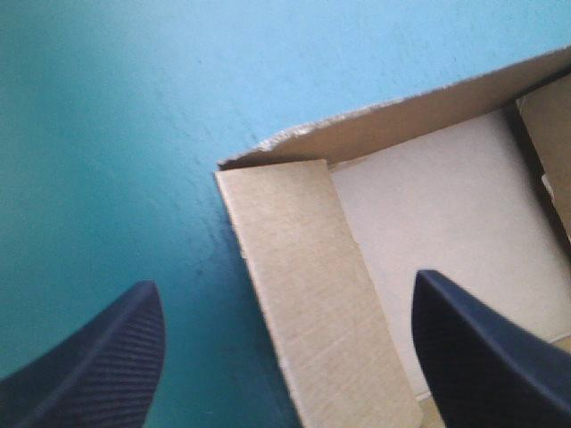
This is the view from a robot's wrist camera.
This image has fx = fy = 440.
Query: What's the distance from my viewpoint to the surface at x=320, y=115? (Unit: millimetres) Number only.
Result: 325
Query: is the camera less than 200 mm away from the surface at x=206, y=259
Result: no
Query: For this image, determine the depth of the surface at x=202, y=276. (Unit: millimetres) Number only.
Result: 309
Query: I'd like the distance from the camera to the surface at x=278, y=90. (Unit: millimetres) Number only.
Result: 322
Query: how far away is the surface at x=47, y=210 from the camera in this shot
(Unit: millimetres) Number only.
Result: 305
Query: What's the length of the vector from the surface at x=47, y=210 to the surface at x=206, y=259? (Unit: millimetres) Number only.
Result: 113
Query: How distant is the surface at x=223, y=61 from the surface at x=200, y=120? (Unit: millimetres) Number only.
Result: 46
